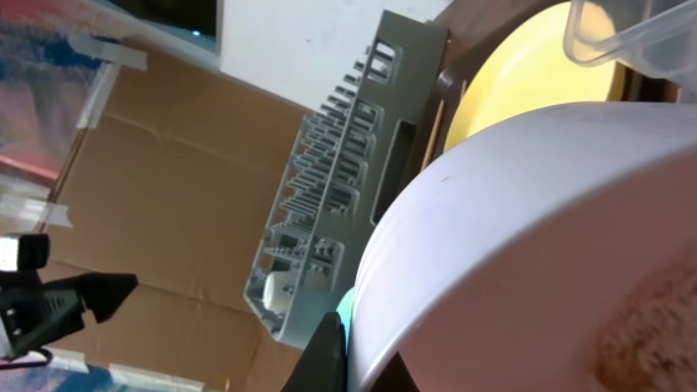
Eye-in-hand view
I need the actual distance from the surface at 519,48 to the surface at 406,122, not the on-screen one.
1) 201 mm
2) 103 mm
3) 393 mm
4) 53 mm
1) 201 mm
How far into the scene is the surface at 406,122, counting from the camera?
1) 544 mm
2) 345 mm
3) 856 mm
1) 544 mm
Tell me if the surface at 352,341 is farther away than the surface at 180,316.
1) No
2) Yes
1) No
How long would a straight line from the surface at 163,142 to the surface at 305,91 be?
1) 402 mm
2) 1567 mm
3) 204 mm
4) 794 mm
1) 402 mm
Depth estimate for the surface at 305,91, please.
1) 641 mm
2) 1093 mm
2) 1093 mm
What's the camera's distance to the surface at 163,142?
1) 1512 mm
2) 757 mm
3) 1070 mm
3) 1070 mm
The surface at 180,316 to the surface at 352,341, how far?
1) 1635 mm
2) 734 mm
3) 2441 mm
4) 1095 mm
4) 1095 mm
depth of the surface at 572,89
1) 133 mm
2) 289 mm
2) 289 mm
